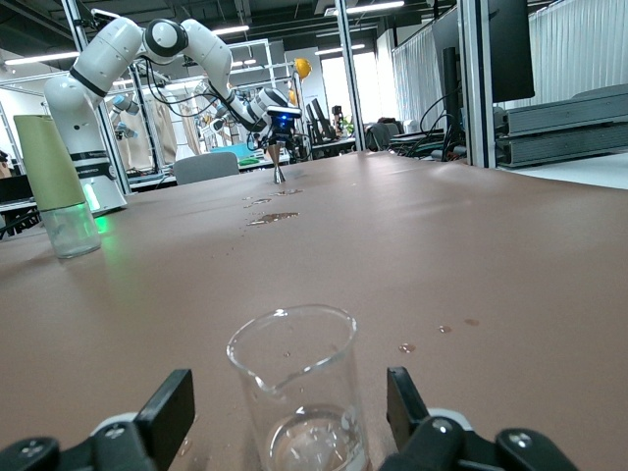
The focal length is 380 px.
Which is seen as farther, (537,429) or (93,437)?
(537,429)

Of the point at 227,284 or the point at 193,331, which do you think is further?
the point at 227,284

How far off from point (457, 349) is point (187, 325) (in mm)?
208

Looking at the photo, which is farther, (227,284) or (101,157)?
(101,157)

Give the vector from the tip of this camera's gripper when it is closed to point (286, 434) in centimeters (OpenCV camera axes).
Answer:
(-0.3, 2.8, 0.4)

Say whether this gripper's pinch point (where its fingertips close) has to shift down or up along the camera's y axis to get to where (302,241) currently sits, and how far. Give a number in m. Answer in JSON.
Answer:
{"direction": "up", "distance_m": 0.054}

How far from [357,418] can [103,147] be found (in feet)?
4.053

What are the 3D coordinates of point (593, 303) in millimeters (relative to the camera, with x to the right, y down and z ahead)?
(174, 42, 236)

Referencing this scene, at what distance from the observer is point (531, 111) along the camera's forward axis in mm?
770

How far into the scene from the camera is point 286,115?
3.630 ft

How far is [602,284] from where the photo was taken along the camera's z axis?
258 mm

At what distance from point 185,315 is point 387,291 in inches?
6.84

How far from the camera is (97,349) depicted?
294mm

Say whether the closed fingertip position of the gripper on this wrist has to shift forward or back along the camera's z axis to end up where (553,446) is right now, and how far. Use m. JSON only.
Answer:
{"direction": "back", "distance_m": 0.067}

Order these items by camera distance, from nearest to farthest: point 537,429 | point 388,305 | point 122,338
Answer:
point 537,429
point 388,305
point 122,338

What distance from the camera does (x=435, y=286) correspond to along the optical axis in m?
0.300

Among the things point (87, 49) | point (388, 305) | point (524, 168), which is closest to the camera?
point (388, 305)

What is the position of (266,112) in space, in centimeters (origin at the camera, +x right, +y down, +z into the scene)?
(-15.1, -37.7, 114.5)

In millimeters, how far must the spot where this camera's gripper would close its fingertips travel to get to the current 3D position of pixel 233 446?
48

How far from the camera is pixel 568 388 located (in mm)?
173

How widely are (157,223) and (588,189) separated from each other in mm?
793

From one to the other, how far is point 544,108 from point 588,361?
739mm

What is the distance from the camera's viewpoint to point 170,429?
126 mm

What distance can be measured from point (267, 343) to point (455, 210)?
34.9 cm

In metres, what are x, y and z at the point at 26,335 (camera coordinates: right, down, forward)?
(-0.268, 0.090, 0.346)

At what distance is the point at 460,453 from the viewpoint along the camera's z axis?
0.099 metres

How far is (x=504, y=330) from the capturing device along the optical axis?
226 mm
